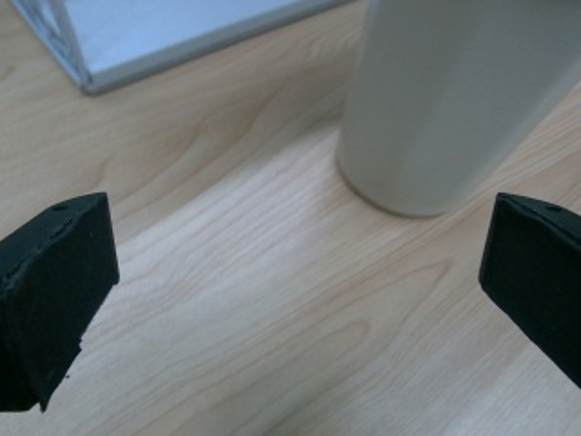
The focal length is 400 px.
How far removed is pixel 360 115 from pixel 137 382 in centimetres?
13.3

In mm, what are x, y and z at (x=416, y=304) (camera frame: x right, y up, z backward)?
(52, -36, -165)

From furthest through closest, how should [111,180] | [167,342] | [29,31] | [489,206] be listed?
1. [29,31]
2. [489,206]
3. [111,180]
4. [167,342]

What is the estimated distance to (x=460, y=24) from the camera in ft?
0.377

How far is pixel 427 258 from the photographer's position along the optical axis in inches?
7.00

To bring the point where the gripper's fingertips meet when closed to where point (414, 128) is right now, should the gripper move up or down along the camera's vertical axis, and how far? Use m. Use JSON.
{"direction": "up", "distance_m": 0.035}

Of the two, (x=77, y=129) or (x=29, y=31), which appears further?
(x=29, y=31)

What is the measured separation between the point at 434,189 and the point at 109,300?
0.140 metres

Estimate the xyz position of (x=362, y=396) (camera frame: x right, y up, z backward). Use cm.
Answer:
(2.6, -6.4, -14.3)

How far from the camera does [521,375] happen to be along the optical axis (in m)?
0.155

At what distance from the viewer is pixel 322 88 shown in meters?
0.238

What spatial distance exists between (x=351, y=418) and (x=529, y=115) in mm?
122

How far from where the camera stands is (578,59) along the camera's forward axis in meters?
0.121

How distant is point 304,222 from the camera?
18.0 centimetres

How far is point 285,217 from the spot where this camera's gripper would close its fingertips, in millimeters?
69

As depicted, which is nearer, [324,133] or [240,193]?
[240,193]

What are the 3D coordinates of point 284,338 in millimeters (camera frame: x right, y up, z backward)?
(-3, -46, -150)

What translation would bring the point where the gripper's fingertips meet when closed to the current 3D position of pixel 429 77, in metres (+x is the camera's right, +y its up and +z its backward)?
(0.041, 0.048, -0.019)

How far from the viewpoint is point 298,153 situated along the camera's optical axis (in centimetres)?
20.4

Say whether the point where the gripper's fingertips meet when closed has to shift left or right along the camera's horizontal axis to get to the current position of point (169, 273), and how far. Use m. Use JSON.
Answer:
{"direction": "left", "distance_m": 0.054}

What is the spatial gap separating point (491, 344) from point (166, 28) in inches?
9.23

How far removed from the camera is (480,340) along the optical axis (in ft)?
0.527

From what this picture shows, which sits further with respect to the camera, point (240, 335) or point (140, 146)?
point (140, 146)

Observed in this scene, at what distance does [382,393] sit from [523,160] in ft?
0.513

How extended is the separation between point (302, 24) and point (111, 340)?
0.774 feet

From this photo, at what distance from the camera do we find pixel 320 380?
0.472 ft

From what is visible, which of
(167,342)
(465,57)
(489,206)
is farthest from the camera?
(489,206)
